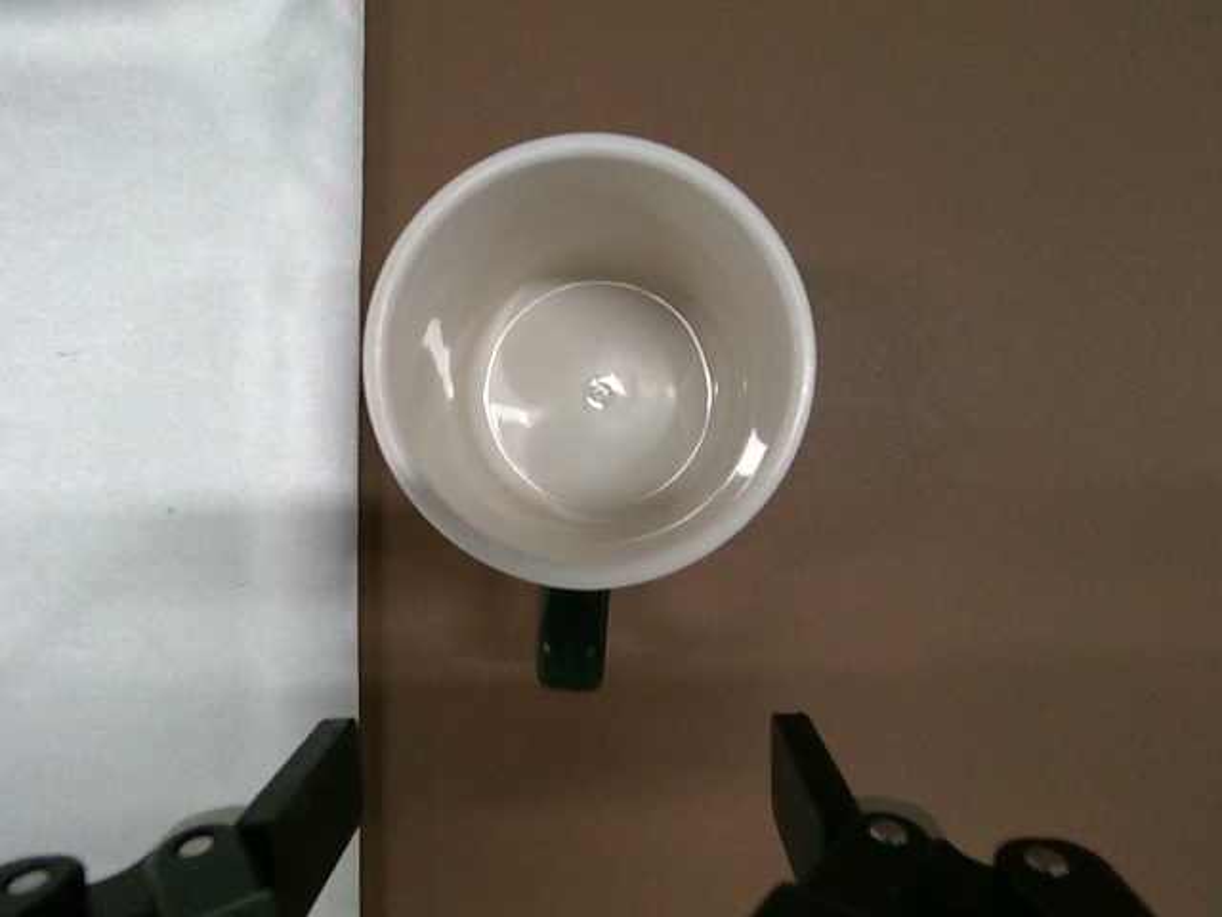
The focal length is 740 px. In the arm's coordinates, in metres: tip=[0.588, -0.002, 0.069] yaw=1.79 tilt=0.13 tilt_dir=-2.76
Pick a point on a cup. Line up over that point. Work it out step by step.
Cup: pixel (592, 333)
Where the gripper would land: (574, 697)
Offset right in the image ≈ 0.004 m
Offset up in the image ≈ 0.102 m
Image right, in the arm's axes = (cos(yaw), sin(yaw)) = (cos(1.79), sin(1.79)) = (-0.217, 0.976)
Image up, in the arm's axes = (-sin(yaw), cos(yaw)) = (-0.976, -0.217)
Move = offset right × image right + offset up × image up = 0.004 × (-0.217, 0.976) + 0.102 × (-0.976, -0.217) = (-0.100, -0.018) m
New position = tip + move = (0.588, -0.002) + (-0.100, -0.018) = (0.488, -0.020) m
Length of the move = √((-0.100)² + (-0.018)²) = 0.102 m
Lined up already (within 0.02 m)? 0.102 ≥ 0.02, so no
